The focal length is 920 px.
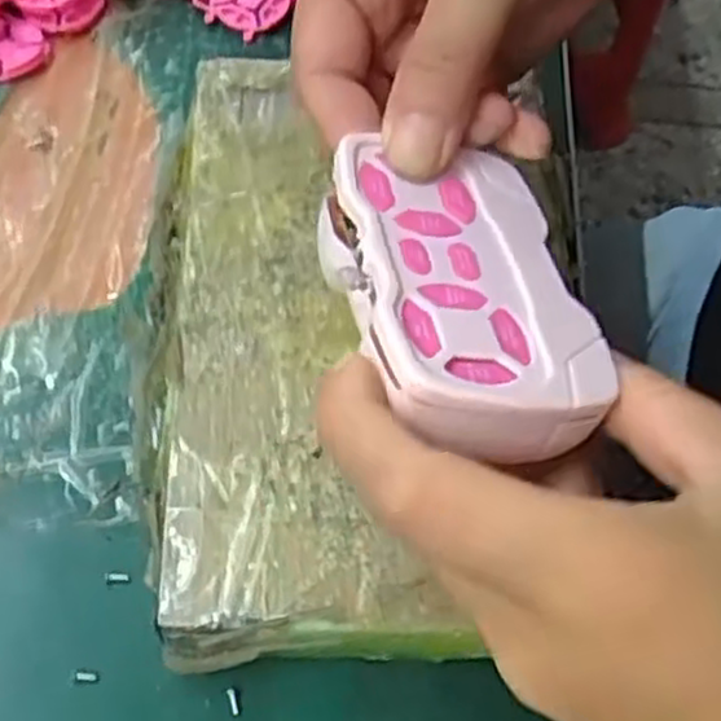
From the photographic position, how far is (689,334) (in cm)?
39.7

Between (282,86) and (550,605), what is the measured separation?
0.225m

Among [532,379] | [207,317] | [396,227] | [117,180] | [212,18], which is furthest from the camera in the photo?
[212,18]

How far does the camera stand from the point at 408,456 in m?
0.172

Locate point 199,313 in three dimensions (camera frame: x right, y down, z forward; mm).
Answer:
(-48, -14, 271)

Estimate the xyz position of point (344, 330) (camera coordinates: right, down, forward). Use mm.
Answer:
(-5, -9, 273)

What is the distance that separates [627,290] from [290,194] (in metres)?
0.233

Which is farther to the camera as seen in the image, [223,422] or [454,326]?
[223,422]

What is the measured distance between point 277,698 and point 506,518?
0.104m

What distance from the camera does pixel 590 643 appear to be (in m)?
0.159

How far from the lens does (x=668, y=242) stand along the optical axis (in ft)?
1.646

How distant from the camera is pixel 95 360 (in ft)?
0.936

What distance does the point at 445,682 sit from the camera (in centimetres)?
23.6

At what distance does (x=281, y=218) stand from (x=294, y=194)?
0.011 metres

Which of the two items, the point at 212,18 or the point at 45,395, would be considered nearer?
the point at 45,395

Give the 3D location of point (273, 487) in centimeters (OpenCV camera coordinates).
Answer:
(-2.3, 3.4, 24.3)

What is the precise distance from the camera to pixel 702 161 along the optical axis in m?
1.465

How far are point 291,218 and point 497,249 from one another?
8.7cm

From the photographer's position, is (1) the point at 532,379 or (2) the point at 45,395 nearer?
(1) the point at 532,379

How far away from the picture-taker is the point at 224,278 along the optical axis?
0.912 ft

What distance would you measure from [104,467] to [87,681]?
0.062 metres

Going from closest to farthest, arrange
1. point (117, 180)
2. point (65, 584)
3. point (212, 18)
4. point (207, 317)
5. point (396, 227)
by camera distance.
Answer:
point (396, 227)
point (65, 584)
point (207, 317)
point (117, 180)
point (212, 18)

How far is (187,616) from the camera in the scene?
0.728 ft
